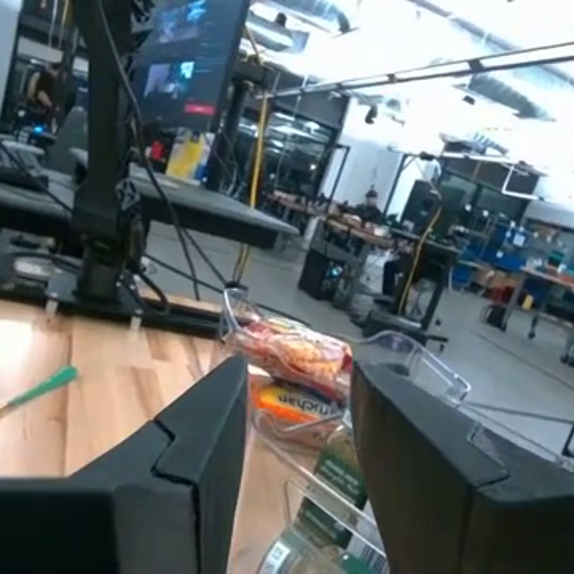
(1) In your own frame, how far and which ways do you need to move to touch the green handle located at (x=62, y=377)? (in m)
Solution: Left: 0.186 m, then down: 0.182 m, then forward: 0.309 m
